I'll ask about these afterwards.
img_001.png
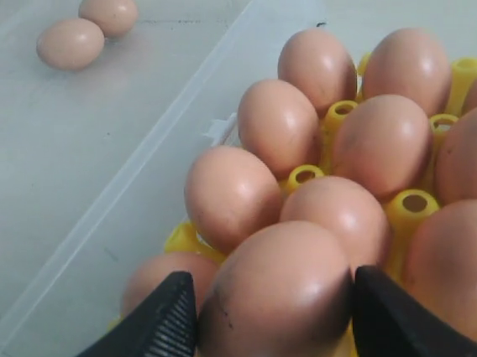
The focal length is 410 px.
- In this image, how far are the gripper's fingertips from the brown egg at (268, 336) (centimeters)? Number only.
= 1.9
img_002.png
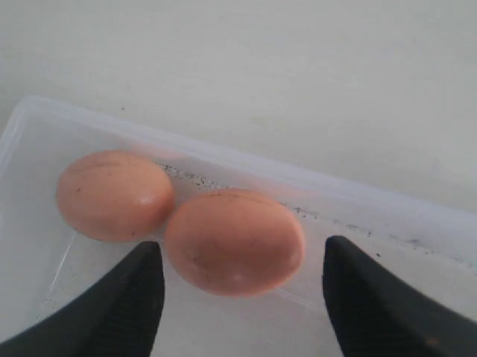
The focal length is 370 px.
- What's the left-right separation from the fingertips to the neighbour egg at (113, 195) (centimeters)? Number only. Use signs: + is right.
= -5.4
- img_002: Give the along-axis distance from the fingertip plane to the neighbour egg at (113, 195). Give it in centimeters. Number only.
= 4.2
